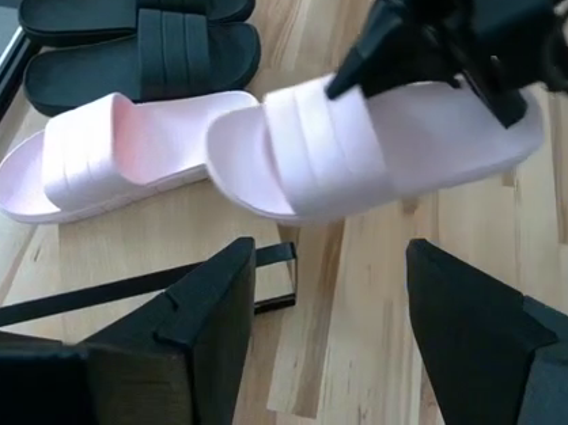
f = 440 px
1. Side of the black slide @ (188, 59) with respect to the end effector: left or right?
Left, judging by the image.
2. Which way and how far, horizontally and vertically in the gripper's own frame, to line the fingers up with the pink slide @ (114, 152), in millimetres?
Move 171 mm left and 50 mm down.
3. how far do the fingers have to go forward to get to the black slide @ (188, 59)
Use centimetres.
35 cm.
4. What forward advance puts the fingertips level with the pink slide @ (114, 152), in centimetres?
Around 27 cm forward.
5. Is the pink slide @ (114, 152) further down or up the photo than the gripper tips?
The pink slide @ (114, 152) is further up in the photo.
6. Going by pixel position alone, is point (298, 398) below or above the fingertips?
Point (298, 398) appears below the fingertips in the photo.
